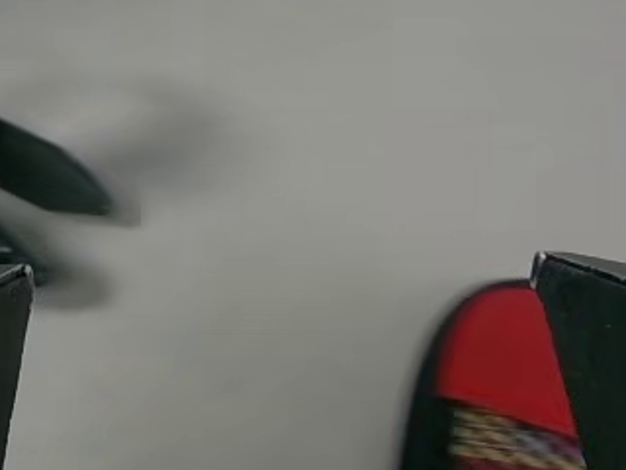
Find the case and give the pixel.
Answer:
(519, 467)

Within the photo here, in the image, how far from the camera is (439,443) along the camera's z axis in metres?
0.192

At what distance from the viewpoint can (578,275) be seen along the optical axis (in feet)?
0.326

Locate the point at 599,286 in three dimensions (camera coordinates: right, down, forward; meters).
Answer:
(0.032, 0.006, 0.094)

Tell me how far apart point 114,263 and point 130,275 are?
11 mm

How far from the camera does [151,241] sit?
298 millimetres

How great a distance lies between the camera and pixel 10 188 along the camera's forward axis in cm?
29.4

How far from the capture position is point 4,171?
291 mm

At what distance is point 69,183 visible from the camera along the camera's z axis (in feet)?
0.940

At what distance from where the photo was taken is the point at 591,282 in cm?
9.6

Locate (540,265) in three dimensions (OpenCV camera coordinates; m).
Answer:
(0.030, 0.004, 0.108)

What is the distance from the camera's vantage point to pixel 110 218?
1.024ft
